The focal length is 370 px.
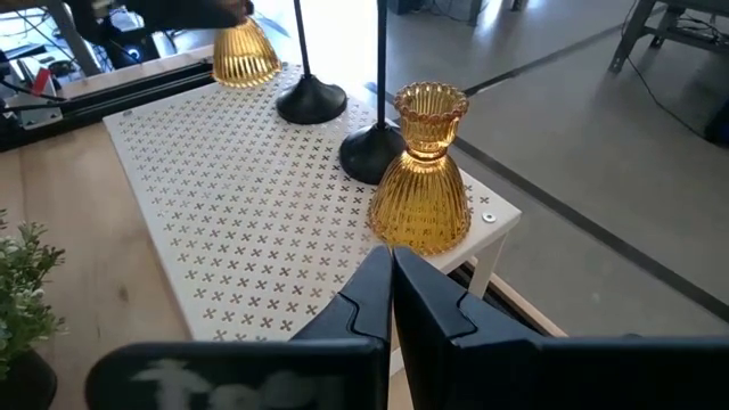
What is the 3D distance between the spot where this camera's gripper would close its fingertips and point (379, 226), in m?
0.133

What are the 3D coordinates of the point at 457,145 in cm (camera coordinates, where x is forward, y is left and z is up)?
(199.0, -51.7, 30.9)

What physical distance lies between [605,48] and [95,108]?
3.325 m

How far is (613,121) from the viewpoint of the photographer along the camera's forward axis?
212.6cm

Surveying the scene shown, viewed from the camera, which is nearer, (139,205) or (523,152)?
(139,205)

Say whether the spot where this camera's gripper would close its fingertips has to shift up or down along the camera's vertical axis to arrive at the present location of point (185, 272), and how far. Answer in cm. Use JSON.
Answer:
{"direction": "down", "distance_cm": 2.5}

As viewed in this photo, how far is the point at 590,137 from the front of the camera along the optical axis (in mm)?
2028

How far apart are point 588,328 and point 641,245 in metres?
0.523

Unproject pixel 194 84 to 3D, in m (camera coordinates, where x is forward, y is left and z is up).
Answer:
(0.663, 0.299, 0.212)

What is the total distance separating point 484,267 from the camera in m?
0.313

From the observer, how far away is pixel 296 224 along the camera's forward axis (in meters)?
0.256

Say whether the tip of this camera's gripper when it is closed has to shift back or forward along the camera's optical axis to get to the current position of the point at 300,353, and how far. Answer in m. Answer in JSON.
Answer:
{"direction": "back", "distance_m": 0.075}

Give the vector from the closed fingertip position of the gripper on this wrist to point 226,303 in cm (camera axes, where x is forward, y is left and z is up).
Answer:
(10.4, 8.8, -3.9)

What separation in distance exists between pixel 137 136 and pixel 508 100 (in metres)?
2.339

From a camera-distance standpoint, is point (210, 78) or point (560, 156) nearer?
point (210, 78)

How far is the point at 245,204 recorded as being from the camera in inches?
10.63

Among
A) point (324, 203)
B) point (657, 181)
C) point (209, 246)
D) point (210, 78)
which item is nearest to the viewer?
point (209, 246)

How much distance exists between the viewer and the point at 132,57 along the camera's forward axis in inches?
76.16

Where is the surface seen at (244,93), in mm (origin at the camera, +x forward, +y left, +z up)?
(382, 120, 112)

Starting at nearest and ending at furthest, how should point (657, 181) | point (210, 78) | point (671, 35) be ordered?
1. point (210, 78)
2. point (657, 181)
3. point (671, 35)

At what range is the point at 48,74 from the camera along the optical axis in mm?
647

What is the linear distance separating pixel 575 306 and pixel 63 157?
148.7 cm

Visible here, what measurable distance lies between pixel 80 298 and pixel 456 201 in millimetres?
384

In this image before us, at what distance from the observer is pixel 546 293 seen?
134.6 cm

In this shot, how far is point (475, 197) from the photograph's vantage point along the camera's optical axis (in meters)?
0.268

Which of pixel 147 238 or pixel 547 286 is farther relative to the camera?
pixel 547 286

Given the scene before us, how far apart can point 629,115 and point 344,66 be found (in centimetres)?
183.7
